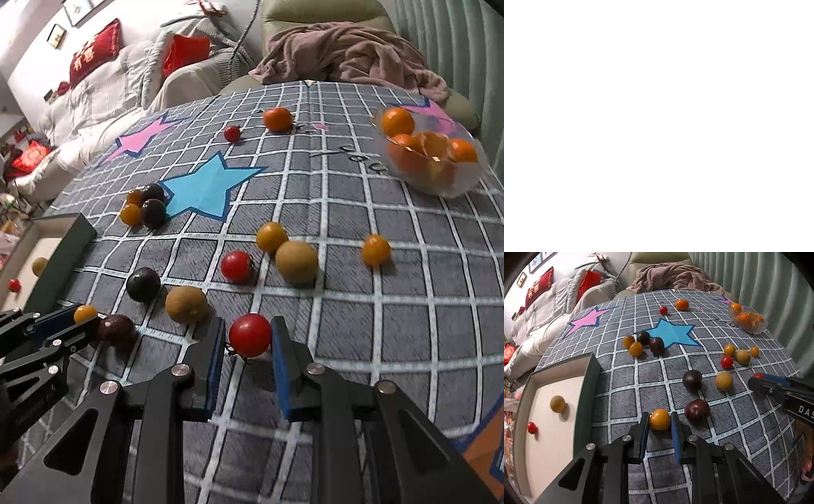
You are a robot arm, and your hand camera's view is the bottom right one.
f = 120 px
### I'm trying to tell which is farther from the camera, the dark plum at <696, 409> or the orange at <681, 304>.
orange

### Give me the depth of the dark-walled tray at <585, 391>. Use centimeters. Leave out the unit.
12

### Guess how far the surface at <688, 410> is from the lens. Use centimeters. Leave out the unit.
12

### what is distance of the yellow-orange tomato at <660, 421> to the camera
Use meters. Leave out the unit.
0.11

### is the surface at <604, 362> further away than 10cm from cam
yep

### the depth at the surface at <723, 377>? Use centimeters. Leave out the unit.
13

